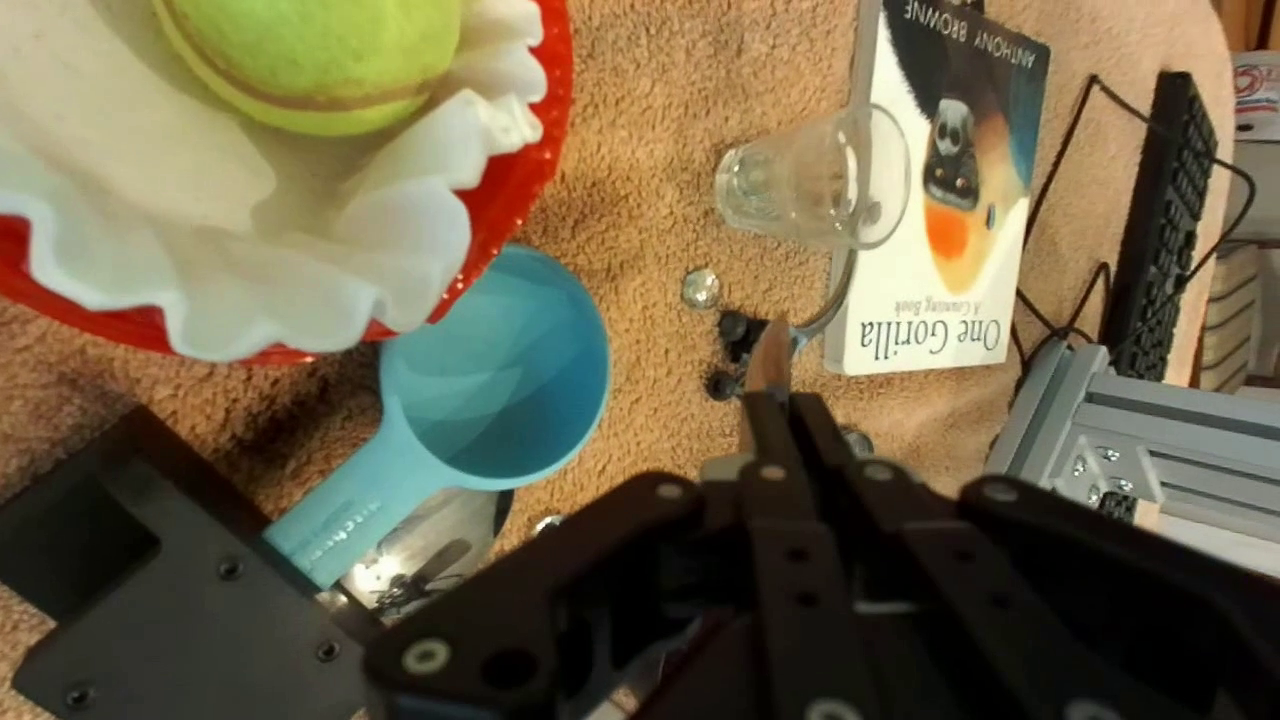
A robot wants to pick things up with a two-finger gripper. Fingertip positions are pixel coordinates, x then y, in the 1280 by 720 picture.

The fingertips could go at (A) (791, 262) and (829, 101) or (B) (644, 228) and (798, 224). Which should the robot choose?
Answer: A

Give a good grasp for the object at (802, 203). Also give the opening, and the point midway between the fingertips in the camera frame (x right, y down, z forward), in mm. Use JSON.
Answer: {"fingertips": [[815, 272], [818, 85]], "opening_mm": 72, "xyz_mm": [68, -72, 291]}

